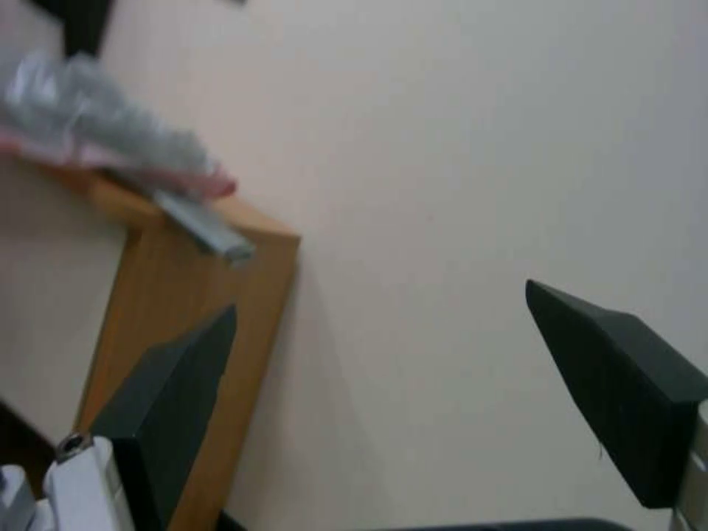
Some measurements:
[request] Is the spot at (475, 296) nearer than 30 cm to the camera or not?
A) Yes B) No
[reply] B
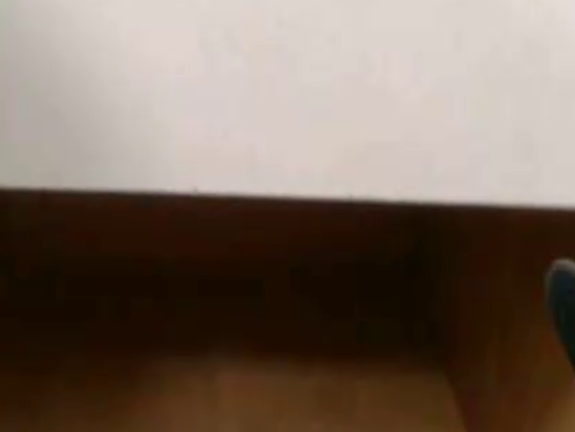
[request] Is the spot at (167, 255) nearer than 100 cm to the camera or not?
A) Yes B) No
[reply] A
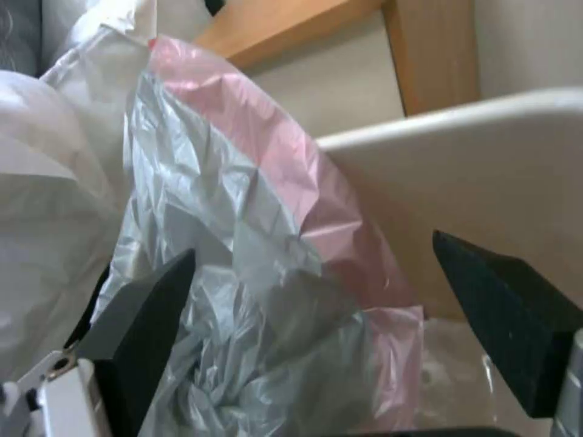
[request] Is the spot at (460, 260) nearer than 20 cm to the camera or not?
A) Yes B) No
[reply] A
